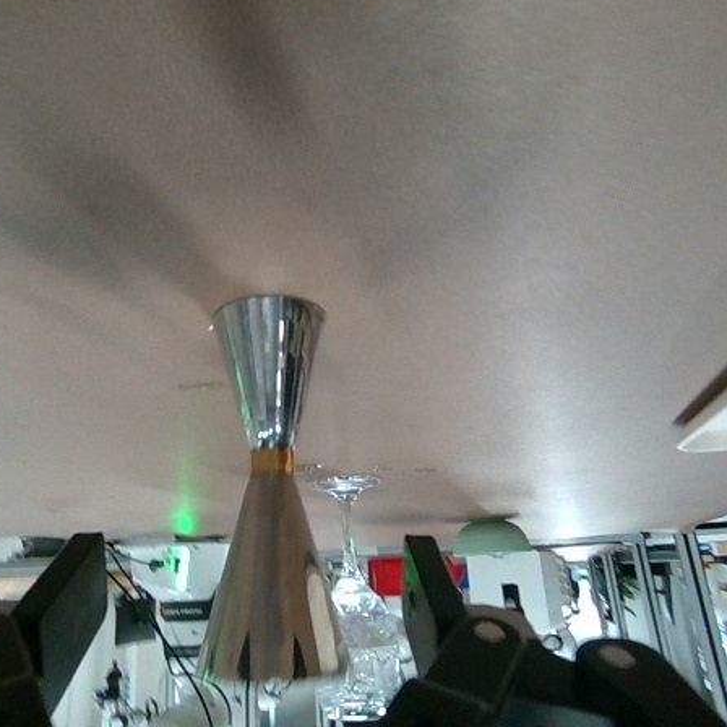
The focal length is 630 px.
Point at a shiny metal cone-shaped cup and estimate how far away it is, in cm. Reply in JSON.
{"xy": [275, 622], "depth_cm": 16.3}
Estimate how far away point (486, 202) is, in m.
0.162
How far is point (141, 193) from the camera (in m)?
0.152
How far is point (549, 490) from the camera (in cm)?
72.7
